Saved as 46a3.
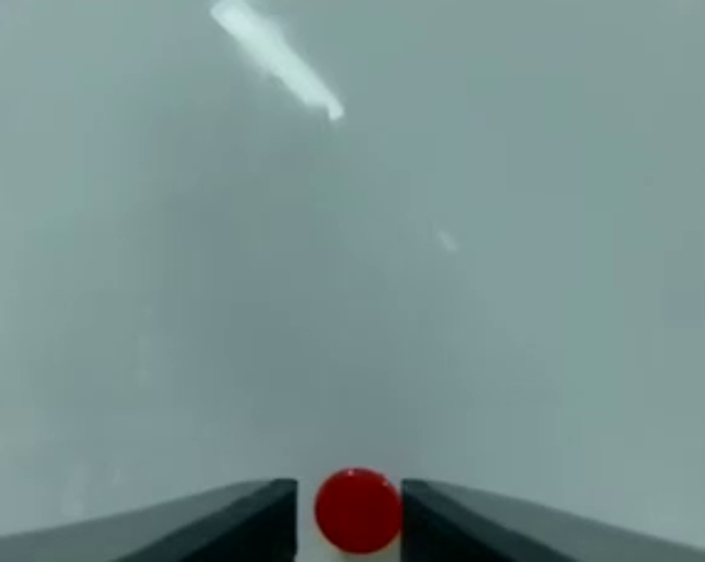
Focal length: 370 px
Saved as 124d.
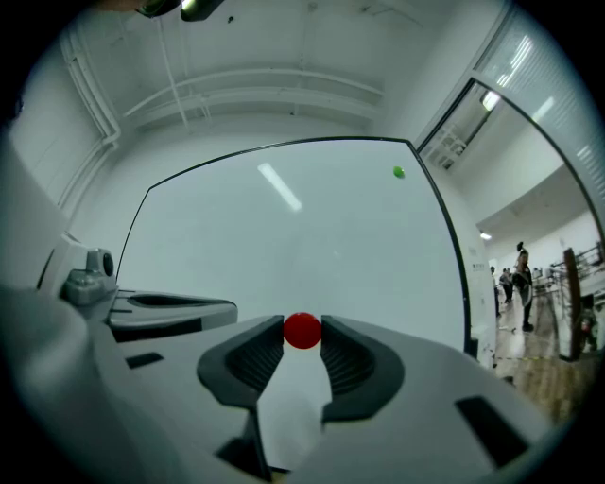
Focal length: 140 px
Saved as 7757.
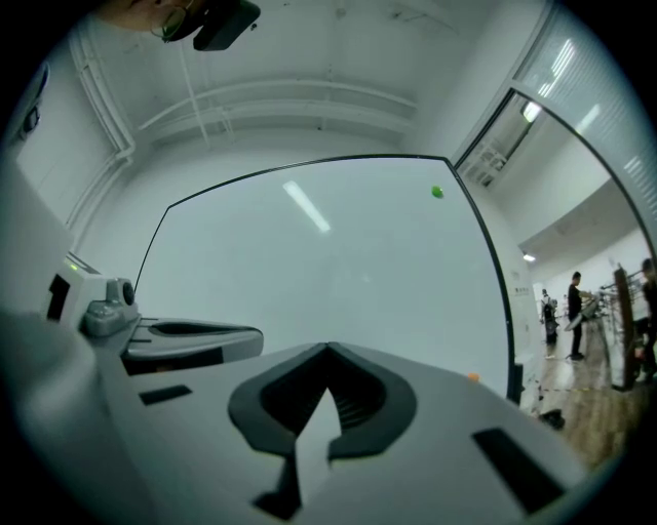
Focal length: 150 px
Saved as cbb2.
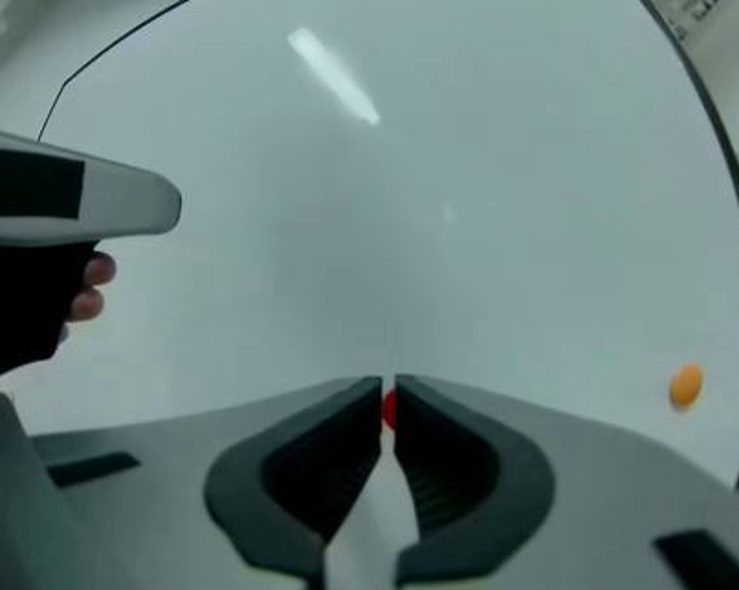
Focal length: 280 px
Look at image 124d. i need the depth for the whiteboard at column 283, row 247 0.273 metres or so.
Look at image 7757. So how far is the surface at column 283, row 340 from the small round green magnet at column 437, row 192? I'd say 0.454 metres.
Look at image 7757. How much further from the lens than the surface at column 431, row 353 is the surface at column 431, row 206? About 0.099 metres further away.
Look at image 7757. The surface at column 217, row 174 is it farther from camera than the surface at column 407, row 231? yes
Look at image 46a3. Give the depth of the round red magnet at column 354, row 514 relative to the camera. Approximately 0.094 metres.
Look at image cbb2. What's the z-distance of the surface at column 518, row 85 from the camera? It's roughly 0.153 metres from the lens.
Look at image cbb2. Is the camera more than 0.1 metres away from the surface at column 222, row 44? yes
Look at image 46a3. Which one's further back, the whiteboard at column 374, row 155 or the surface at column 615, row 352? Looks like the whiteboard at column 374, row 155.
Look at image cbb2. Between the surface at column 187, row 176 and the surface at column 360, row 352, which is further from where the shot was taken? The surface at column 187, row 176 is the more distant one.
